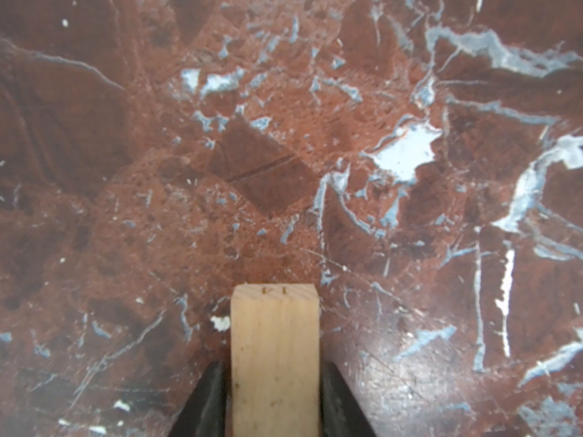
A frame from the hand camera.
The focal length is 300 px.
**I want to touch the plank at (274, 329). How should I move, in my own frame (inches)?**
0.0 in right; 0.9 in up; 0.0 in back

